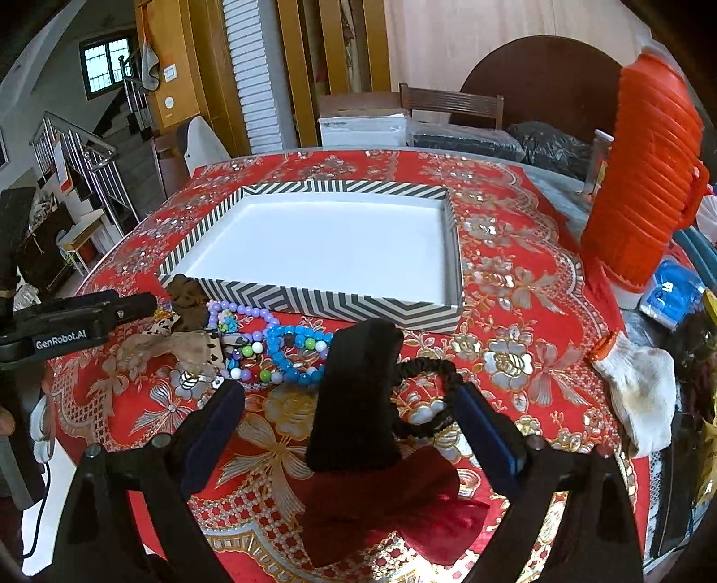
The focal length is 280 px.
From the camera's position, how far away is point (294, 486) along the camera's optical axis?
0.501 ft

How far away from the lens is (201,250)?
0.34m

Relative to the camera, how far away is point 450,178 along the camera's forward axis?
453 mm

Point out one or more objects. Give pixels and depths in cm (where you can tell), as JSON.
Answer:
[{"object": "black elastic", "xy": [430, 395], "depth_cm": 18.9}, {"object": "orange ribbed jug", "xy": [645, 175]}, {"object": "white glove", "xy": [641, 390]}, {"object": "black velvet bow", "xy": [359, 390], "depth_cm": 16.7}]

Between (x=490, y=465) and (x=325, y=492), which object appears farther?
(x=325, y=492)

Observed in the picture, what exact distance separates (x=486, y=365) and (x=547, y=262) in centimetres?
18.8

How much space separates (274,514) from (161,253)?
416 millimetres

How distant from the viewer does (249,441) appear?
0.18 m

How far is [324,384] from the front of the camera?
18.1 cm

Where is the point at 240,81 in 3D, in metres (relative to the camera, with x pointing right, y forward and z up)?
(-0.489, 0.876, 1.041)

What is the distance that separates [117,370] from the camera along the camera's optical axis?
0.729 ft

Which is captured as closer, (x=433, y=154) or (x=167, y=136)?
(x=433, y=154)

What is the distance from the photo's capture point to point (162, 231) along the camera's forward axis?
435 millimetres

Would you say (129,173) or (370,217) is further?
(129,173)

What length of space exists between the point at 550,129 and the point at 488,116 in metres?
0.26

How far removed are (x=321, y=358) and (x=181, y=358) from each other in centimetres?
11.9

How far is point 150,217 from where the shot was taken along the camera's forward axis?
507mm

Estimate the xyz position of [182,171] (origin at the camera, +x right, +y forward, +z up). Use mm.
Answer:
(-838, 1093, 692)
